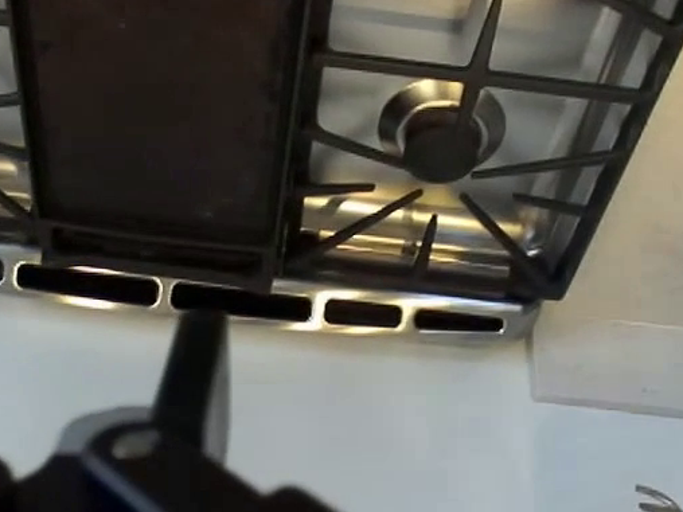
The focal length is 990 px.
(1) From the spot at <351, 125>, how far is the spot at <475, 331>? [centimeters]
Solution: My estimate is 24.8 cm.
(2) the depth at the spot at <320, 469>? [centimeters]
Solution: About 88.0 cm from the camera.
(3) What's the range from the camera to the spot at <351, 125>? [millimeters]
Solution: The depth is 795 mm.
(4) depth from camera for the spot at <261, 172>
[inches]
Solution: I'd estimate 30.9 in.
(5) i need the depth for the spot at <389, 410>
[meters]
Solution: Depth: 0.921 m.
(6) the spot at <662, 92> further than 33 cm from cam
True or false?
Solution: true
